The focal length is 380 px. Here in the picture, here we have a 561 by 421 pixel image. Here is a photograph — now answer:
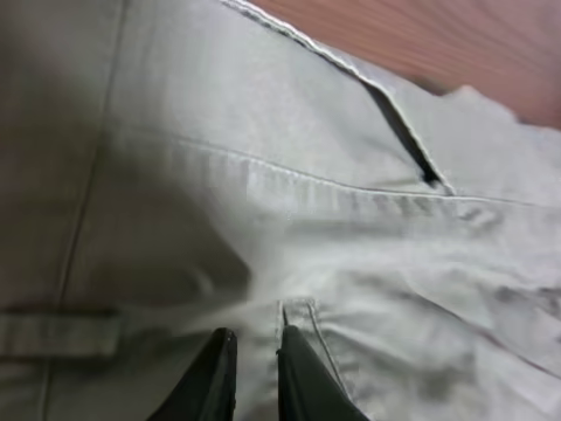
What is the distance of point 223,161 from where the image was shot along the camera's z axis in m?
0.16

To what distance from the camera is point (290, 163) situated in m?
0.18

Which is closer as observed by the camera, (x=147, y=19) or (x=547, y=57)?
(x=147, y=19)

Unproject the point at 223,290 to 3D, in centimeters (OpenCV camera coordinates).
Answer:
(-2.3, 3.3, 15.4)

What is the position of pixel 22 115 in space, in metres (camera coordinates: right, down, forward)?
(-0.086, -0.032, 0.119)

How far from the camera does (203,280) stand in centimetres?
15.0

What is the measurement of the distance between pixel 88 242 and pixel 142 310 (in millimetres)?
31

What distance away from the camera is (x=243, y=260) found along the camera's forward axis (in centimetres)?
16.0

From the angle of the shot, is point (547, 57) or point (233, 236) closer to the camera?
point (233, 236)

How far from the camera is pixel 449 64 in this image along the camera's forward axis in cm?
29.1

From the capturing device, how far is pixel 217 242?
0.506ft

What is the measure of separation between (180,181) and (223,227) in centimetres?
2.6

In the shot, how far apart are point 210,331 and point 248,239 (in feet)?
0.13

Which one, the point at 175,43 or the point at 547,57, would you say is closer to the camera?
the point at 175,43

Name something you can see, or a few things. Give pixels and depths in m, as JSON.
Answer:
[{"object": "pocket slit", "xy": [404, 133], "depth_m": 0.240}]

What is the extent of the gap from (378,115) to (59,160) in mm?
172

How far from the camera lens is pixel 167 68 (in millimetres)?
148

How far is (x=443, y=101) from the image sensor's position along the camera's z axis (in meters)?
0.28
